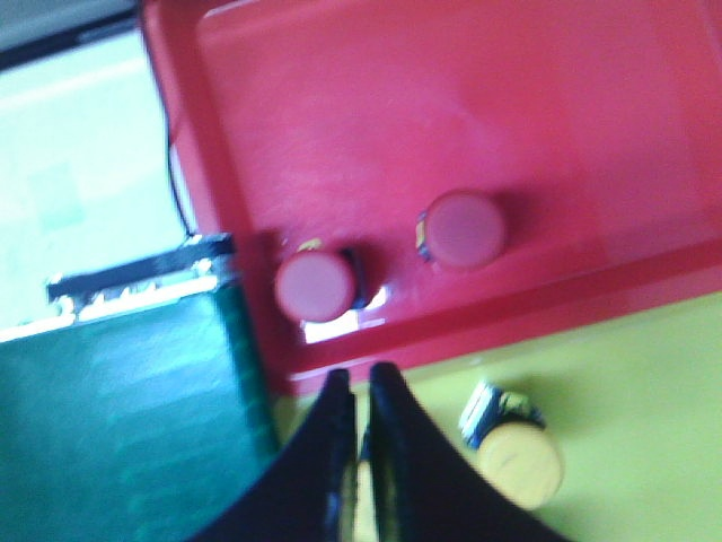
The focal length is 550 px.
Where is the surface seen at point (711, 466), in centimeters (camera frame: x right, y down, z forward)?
(19.7, 11.6, 31.1)

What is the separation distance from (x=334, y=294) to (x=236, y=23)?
19.0cm

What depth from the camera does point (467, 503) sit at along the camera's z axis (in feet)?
0.222

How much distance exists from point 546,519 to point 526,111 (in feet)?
0.772

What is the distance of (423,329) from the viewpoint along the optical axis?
0.314 metres

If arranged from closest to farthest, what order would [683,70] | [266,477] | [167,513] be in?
[266,477] → [167,513] → [683,70]

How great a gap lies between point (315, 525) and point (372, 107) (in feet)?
0.964

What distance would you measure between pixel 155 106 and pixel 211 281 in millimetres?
141

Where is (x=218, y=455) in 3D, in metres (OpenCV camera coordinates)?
(-0.067, 0.096, 0.272)

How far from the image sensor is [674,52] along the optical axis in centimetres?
31.2

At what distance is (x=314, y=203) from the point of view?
33.5 centimetres

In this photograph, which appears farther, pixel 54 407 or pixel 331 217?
pixel 331 217

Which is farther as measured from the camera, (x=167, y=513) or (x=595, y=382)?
(x=595, y=382)

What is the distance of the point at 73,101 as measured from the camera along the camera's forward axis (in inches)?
13.94

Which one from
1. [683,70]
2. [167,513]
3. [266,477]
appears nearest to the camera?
[266,477]

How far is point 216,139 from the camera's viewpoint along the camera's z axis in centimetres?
33.0

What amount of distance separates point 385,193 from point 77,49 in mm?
216

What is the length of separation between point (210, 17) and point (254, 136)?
0.076m

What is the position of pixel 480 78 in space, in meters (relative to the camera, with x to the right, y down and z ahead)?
(0.071, -0.104, 0.324)

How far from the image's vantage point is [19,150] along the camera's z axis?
0.358m

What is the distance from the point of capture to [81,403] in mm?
278

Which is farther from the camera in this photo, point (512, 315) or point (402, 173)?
point (402, 173)

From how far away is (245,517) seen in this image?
0.215 feet
